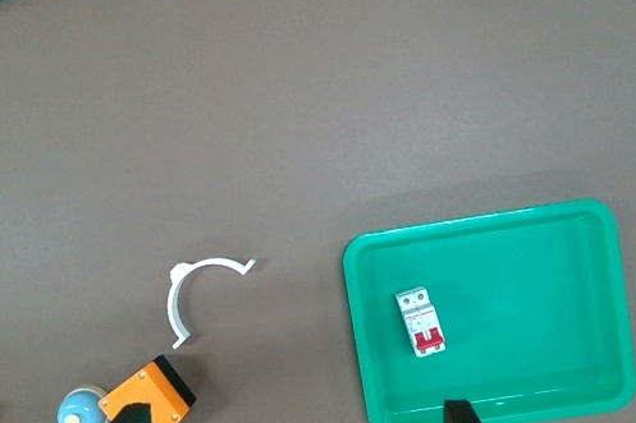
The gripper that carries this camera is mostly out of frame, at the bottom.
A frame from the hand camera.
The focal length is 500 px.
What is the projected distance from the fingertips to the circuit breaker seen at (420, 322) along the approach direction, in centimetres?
40.7 centimetres

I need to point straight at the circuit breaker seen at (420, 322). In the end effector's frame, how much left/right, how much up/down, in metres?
right by 0.120 metres, then down by 0.096 metres

